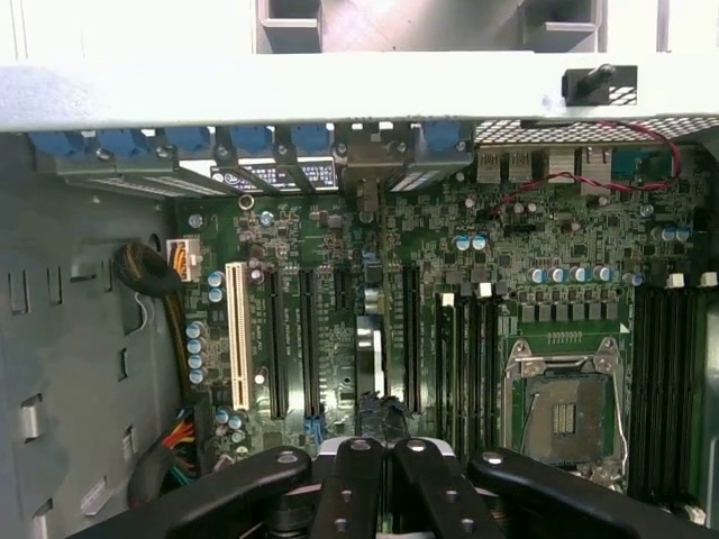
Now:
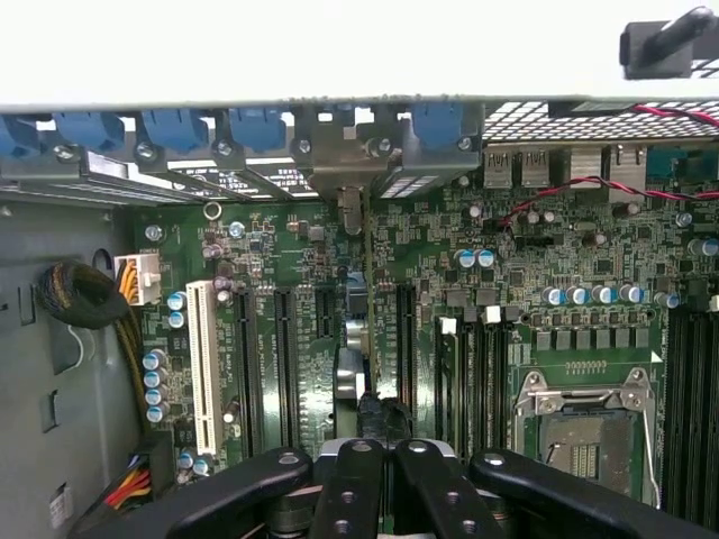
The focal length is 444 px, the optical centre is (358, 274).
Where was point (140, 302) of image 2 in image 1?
[188, 279]
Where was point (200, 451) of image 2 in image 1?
[235, 407]
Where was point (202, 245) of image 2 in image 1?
[237, 231]
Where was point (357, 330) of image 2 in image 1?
[374, 296]
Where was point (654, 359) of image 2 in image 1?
[622, 330]
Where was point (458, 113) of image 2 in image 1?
[456, 124]
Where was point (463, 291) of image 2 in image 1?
[459, 271]
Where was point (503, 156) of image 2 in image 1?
[493, 156]
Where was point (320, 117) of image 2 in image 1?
[353, 126]
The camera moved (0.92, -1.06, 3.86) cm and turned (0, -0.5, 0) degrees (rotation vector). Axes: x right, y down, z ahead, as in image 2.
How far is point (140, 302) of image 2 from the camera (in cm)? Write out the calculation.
Same point in image 1: (188, 279)
Lens distortion: small
Corrected for the turn = (188, 279) rotated by (0, 0.5, 0) degrees = (192, 279)
Disparity in x = 192 - 140 = 52 px
Pixels from centre = 192 - 358 = -166 px
Depth = (focal length * move right - pixels from centre * move ahead) / disparity = (444 * 0.92 - (-166) * 3.86) / 52 = (408.48 - (-640.76)) / 52 = 1049.24 / 52 = 20.2 cm
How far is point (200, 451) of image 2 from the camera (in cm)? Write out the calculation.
Same point in image 1: (235, 407)
Lens distortion: small
Corrected for the turn = (235, 407) rotated by (0, 0.5, 0) degrees = (239, 407)
Disparity in y = 407 - 451 = -44 px
Pixels from centre = 407 - 274 = 133 px
Depth = (focal length * move down - pixels from centre * move ahead) / disparity = (444 * (-1.06) - 133 * 3.86) / (-44) = (-470.64 - 513.38) / (-44) = -984.02 / (-44) = 22.4 cm
